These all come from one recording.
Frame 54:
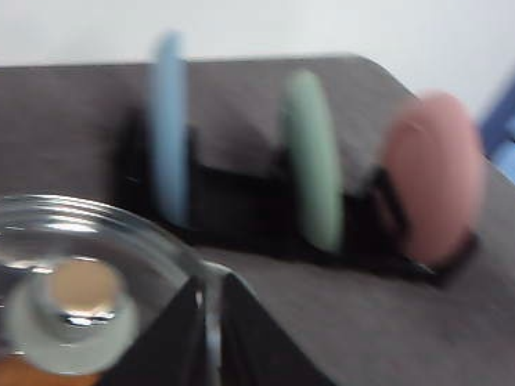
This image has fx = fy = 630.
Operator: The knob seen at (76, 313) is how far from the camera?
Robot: 330 mm
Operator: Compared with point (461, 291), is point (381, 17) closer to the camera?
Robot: No
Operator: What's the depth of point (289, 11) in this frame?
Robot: 1027 mm
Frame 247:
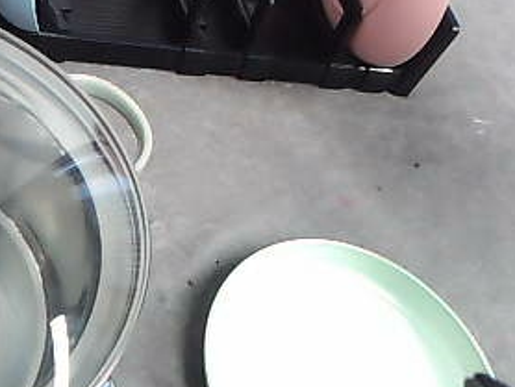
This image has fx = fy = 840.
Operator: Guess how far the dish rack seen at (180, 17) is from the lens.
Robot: 660 mm
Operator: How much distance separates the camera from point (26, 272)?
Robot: 447 mm
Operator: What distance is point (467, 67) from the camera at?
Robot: 822 mm
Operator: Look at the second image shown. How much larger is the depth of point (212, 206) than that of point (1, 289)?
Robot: 147 mm
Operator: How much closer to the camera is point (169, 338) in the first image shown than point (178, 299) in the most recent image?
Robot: 431 mm
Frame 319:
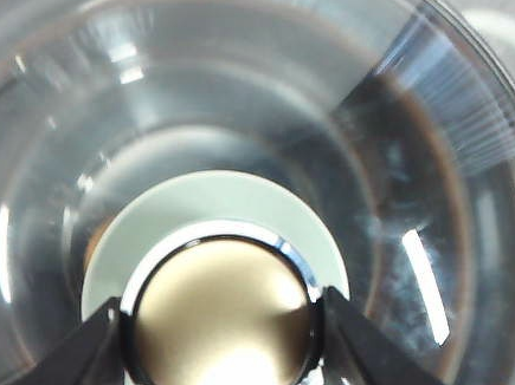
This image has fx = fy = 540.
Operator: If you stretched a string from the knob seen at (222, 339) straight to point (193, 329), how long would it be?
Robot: 7 mm
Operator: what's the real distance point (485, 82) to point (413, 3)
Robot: 38 mm
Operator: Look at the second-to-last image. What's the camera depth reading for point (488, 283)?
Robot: 655 mm
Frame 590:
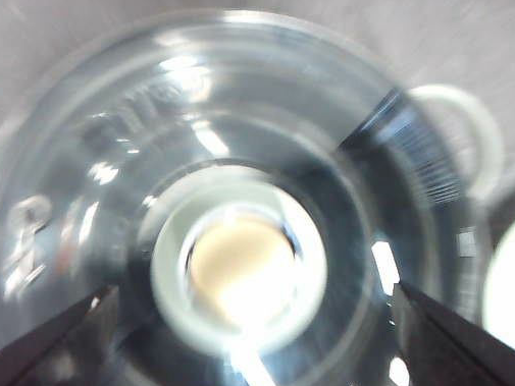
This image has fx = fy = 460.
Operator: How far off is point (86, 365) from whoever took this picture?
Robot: 107 mm
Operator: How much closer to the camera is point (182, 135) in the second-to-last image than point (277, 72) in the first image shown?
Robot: 767 mm
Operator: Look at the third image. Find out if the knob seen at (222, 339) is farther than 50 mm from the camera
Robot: Yes
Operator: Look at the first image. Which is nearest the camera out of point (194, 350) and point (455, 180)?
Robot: Point (194, 350)
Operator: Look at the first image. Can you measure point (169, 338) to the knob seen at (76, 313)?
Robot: 247 mm
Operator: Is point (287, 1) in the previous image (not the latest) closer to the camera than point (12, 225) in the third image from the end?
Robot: Yes
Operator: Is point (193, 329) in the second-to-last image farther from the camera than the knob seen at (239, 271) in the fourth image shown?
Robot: No
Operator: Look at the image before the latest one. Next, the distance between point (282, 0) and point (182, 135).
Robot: 111 mm
